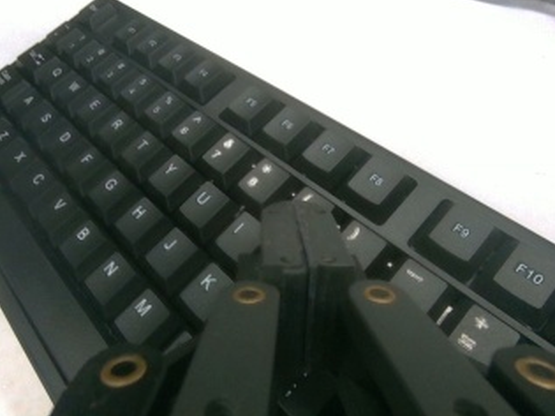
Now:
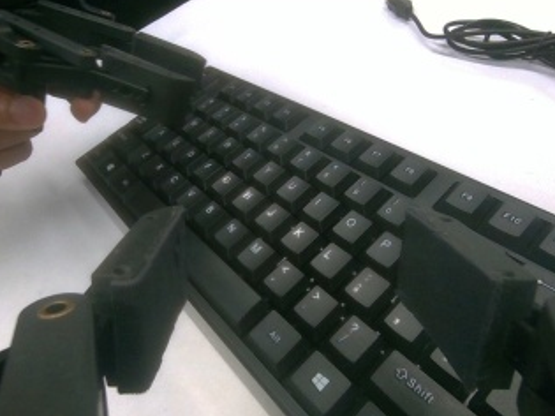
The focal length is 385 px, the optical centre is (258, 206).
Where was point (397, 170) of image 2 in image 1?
[358, 177]
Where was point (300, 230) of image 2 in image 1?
[210, 276]
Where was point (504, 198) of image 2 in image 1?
[516, 232]
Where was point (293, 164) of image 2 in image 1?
[206, 162]
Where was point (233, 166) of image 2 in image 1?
[123, 161]
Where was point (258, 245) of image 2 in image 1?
[146, 302]
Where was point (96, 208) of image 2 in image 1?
out of view
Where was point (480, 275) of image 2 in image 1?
on the gripper
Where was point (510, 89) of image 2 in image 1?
[514, 40]
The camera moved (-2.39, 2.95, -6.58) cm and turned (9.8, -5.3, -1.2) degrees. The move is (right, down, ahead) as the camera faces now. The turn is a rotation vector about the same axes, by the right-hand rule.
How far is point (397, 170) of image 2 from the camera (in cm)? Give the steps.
In image 1: (358, 177)
Lens distortion: small
Without the rotation = (358, 177) rotated by (-9.8, 5.3, 1.2) degrees = (397, 246)
Shift in y = 246 − 170 = 76 px
Pixels from centre = 246 − 206 = 40 px
Depth = (focal length × move down − pixels from centre × move ahead) ÷ shift = (385 × 2.95 − 40 × (-6.58)) ÷ 76 = (1135.75 − (-263.2)) ÷ 76 = 1398.95 ÷ 76 = 18.4 cm
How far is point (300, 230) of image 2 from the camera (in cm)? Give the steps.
In image 1: (210, 276)
Lens distortion: small
Without the rotation = (210, 276) rotated by (-9.8, 5.3, 1.2) degrees = (242, 345)
Shift in y = 345 − 230 = 115 px
Pixels from centre = 345 − 206 = 139 px
Depth = (focal length × move down − pixels from centre × move ahead) ÷ shift = (385 × 2.95 − 139 × (-6.58)) ÷ 115 = (1135.75 − (-914.62)) ÷ 115 = 2050.37 ÷ 115 = 17.8 cm
